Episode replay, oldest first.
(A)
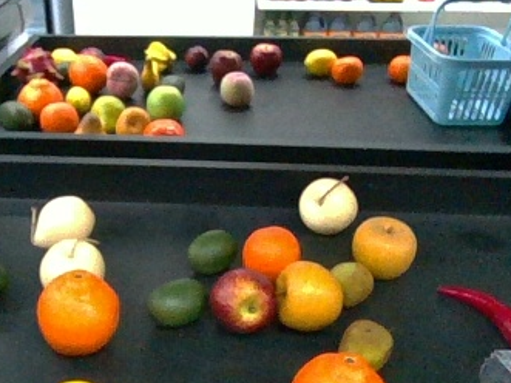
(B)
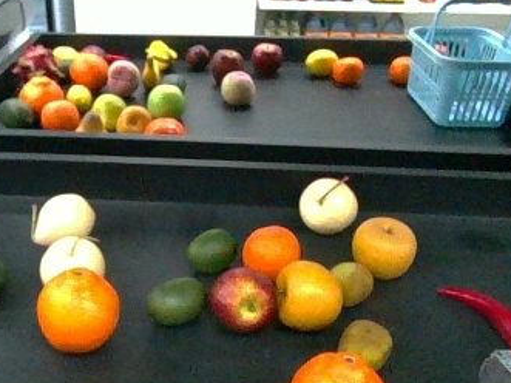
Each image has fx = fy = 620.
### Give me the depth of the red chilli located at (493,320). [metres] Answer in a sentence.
It's roughly 0.83 meters from the lens.

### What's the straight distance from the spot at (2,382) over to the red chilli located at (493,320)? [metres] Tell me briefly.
Looks like 0.62 meters.

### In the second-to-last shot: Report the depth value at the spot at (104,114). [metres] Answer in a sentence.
I'd say 1.45 meters.

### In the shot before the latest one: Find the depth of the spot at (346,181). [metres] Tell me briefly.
Roughly 1.10 meters from the viewpoint.

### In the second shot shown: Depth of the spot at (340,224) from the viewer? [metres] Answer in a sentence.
The camera is 1.02 meters from the spot at (340,224).

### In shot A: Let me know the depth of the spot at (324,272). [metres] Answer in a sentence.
The camera is 0.81 meters from the spot at (324,272).

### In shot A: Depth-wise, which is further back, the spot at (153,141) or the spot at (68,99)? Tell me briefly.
Looks like the spot at (68,99).

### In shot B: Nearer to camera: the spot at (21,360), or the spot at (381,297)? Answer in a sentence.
Pretty sure it's the spot at (21,360).

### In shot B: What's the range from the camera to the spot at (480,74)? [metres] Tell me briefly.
Estimated at 1.55 meters.

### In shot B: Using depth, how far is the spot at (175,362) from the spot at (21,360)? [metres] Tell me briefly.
Around 0.19 meters.

